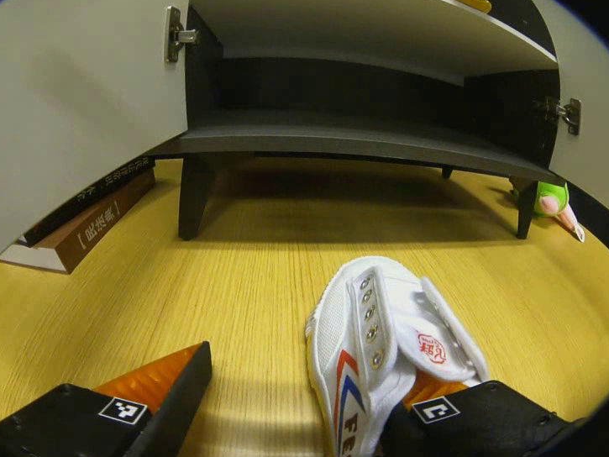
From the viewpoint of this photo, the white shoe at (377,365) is 3.8 inches away.
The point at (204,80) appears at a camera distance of 9.7 inches.
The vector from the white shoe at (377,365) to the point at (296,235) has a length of 7.9 inches.
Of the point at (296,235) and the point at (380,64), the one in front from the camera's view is the point at (296,235).
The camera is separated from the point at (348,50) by 13.6 inches.
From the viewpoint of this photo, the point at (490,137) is 13.8 inches away.
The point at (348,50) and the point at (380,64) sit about 2.5 inches from each other.
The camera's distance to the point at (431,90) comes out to 15.5 inches.
